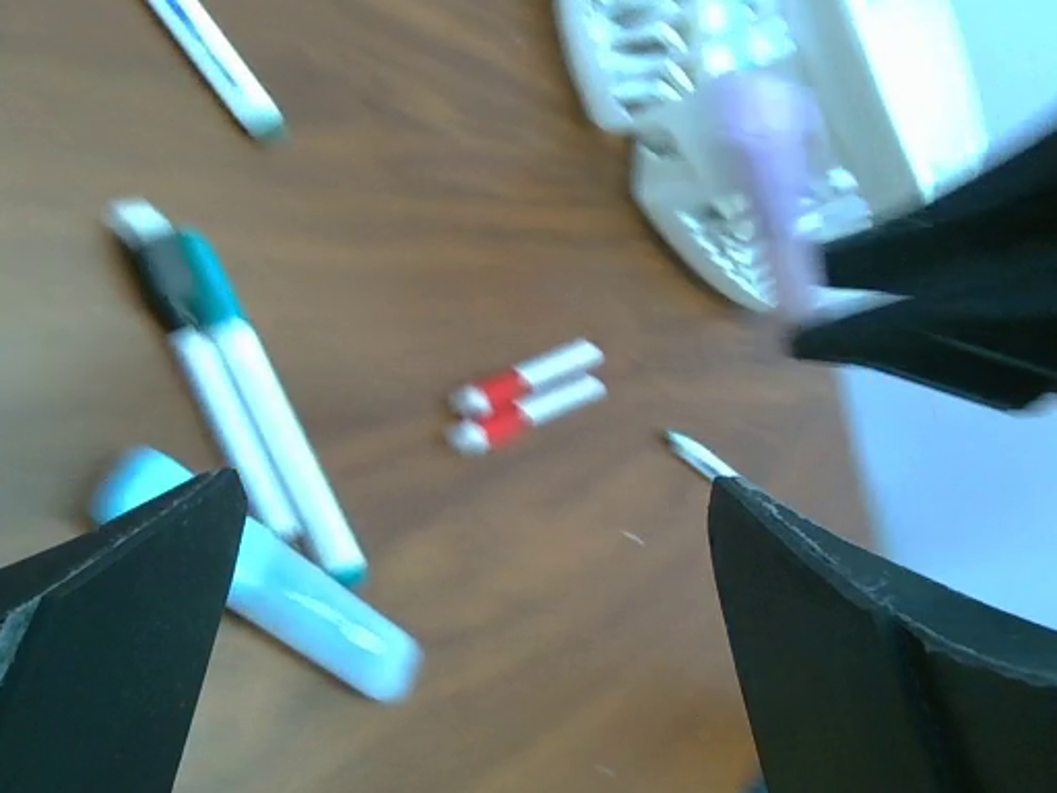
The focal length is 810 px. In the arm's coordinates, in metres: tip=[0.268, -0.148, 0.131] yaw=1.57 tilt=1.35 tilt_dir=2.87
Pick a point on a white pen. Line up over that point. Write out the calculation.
White pen: pixel (147, 236)
Spot straight below the gripper: (143, 550)
Offset right in the picture: about -0.021 m
Offset up in the picture: about 0.085 m
Picture right, in the arm's axes = (cos(yaw), sin(yaw)) = (cos(1.57), sin(1.57)) = (0.001, 1.000)
Picture up, in the arm's axes = (-sin(yaw), cos(yaw)) = (-1.000, 0.001)
Move = offset right * picture right + offset up * picture up = -0.021 * (0.001, 1.000) + 0.085 * (-1.000, 0.001) = (-0.085, -0.021) m
New position = tip + move = (0.268, -0.148) + (-0.085, -0.021) = (0.183, -0.169) m
Length of the move = sqrt((-0.085)^2 + (-0.021)^2) = 0.088 m
Lined up before the move (within 0.02 m)? 0.088 >= 0.02, so no
